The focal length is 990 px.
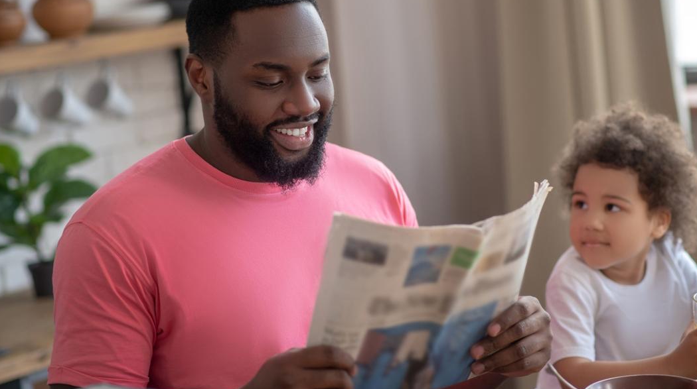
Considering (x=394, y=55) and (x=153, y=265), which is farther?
(x=394, y=55)

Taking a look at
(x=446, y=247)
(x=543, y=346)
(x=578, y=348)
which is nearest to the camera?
(x=446, y=247)

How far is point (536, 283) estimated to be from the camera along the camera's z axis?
8.26ft

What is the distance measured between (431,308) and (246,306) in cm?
37

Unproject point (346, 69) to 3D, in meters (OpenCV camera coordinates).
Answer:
(0.00, -0.35, 2.75)

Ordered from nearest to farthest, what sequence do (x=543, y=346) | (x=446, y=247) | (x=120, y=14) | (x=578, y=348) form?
(x=446, y=247), (x=543, y=346), (x=578, y=348), (x=120, y=14)

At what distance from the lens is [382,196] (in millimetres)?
1666

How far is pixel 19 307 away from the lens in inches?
97.5

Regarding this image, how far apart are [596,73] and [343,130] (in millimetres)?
821

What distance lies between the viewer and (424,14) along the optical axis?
2.73 metres

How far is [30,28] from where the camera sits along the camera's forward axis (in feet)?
8.87

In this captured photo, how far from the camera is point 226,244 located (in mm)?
1423

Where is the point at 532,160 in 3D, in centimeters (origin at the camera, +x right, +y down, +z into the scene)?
(47, -9, 251)

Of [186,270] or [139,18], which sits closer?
[186,270]

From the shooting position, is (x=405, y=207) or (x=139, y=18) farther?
(x=139, y=18)

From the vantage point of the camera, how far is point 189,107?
3.05m

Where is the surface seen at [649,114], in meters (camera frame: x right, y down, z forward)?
(0.70, -0.18, 2.27)

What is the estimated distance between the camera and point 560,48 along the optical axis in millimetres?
2393

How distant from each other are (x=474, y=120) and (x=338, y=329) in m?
1.75

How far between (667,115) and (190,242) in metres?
1.31

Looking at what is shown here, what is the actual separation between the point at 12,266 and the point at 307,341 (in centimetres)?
175

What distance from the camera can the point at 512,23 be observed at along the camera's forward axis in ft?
8.14

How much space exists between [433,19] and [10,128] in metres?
1.17
